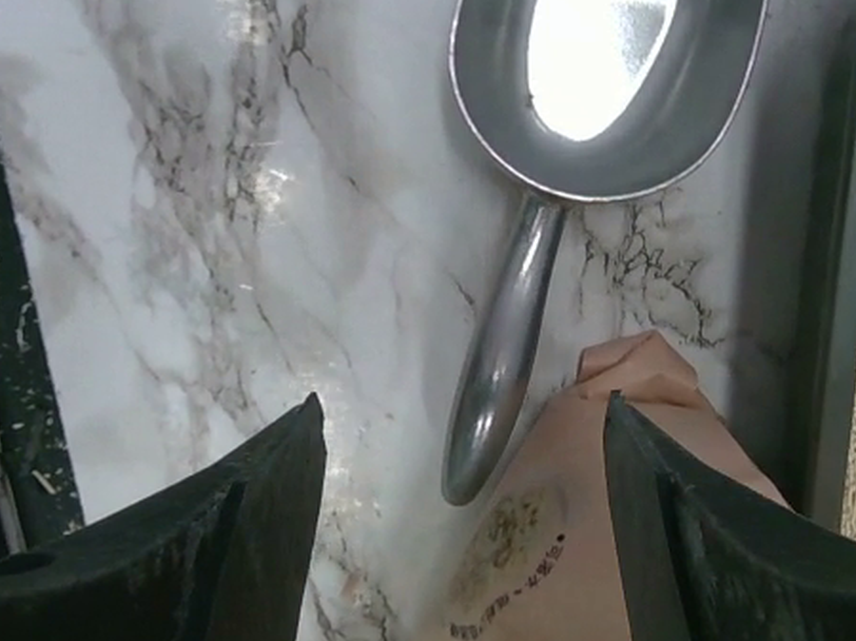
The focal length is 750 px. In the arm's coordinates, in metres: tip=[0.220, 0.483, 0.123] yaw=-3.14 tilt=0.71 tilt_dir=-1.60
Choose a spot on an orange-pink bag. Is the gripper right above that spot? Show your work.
Orange-pink bag: pixel (584, 621)
Going straight down, the gripper lands at: (465, 352)
Error right in the picture ≈ 0.027 m
Error up in the picture ≈ -0.052 m
Picture right, in the arm's axes = (cos(yaw), sin(yaw)) = (cos(-3.14), sin(-3.14)) = (-1.000, -0.002)
Picture up, in the arm's axes = (-sin(yaw), cos(yaw)) = (0.002, -1.000)
Move = error right * picture right + error up * picture up = 0.027 * (-1.000, -0.002) + (-0.052) * (0.002, -1.000) = (-0.027, 0.052) m
Goal = tip + move = (0.220, 0.483) + (-0.027, 0.052) = (0.193, 0.535) m
Length of the move = sqrt((-0.027)^2 + 0.052^2) = 0.059 m
Lined up (within 0.02 m)? 0.059 >= 0.02, so no
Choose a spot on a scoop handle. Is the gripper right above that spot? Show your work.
Scoop handle: pixel (499, 345)
Going straight down, the gripper lands at: (465, 352)
Error right in the picture ≈ 0.009 m
Error up in the picture ≈ 0.002 m
Picture right, in the arm's axes = (cos(yaw), sin(yaw)) = (cos(-3.14), sin(-3.14)) = (-1.000, -0.002)
Picture up, in the arm's axes = (-sin(yaw), cos(yaw)) = (0.002, -1.000)
Move = error right * picture right + error up * picture up = 0.009 * (-1.000, -0.002) + 0.002 * (0.002, -1.000) = (-0.009, -0.002) m
Goal = tip + move = (0.220, 0.483) + (-0.009, -0.002) = (0.211, 0.481) m
Length of the move = sqrt((-0.009)^2 + (-0.002)^2) = 0.009 m
Lined up (within 0.02 m)? 0.009 < 0.02, so yes
